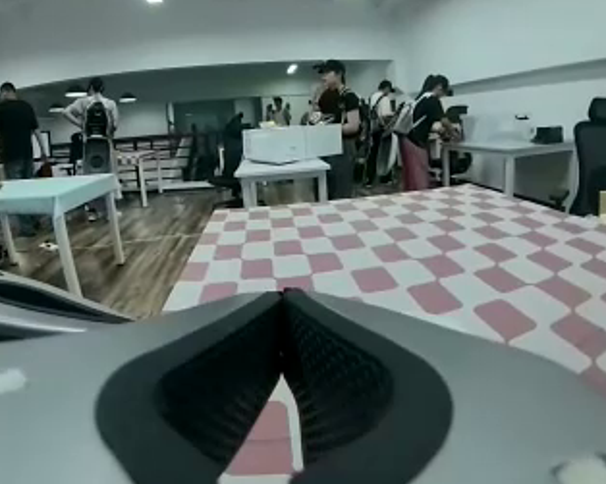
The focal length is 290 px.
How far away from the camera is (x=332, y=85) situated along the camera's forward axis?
6.942 feet

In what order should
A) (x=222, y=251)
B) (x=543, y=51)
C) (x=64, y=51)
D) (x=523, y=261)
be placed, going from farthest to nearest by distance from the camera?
(x=64, y=51) → (x=543, y=51) → (x=222, y=251) → (x=523, y=261)

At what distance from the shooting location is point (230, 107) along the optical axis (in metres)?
4.636

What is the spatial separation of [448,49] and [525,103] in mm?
1448

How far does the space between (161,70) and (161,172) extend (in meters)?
1.676

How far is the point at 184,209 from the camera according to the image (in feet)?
11.865

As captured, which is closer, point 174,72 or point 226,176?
point 226,176

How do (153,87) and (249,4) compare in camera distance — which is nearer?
(249,4)

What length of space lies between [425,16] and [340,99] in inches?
118.29

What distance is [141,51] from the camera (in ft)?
11.503

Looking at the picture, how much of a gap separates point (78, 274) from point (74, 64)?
384.3 centimetres

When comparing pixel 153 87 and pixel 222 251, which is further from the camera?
pixel 153 87

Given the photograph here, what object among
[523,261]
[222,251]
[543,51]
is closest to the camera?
[523,261]

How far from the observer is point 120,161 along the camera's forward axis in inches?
144.34

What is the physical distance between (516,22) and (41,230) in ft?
19.177

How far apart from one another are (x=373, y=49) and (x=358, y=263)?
16.500ft

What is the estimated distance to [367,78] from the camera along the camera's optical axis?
472.1cm

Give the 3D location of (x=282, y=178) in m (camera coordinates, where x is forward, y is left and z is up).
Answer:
(1.804, 0.127, 0.394)

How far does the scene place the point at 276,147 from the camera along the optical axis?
1900mm

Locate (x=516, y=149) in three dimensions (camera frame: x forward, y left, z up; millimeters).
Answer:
(2003, -1739, 638)

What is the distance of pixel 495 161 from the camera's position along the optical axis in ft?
10.390

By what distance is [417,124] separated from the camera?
2.477m

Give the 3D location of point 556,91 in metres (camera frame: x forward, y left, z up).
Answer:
(2.062, -2.495, 1.244)
